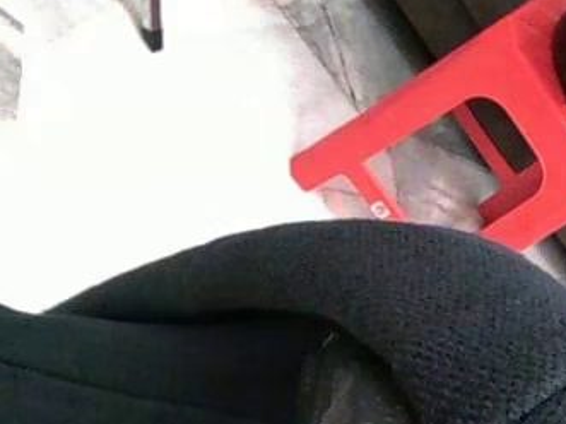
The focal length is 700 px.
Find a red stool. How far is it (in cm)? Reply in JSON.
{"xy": [503, 67], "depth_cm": 85.5}
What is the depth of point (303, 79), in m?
1.15
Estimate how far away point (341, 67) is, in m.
1.21
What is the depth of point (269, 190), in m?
1.05
